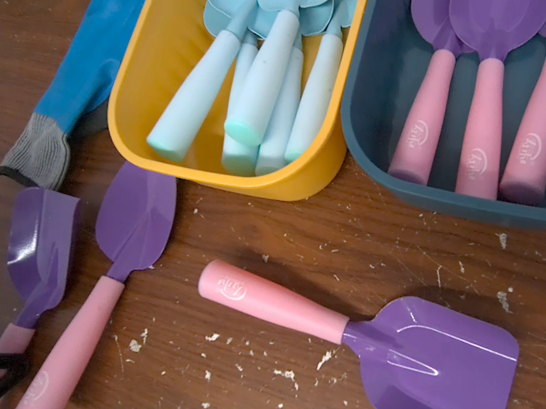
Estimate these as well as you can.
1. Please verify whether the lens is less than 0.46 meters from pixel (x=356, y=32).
Yes.
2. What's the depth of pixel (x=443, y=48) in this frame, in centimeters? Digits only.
25
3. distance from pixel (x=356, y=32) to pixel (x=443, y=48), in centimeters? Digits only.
7
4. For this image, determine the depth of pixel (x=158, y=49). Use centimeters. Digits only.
31
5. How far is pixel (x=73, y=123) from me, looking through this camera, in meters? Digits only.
0.37
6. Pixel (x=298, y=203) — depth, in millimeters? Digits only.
288
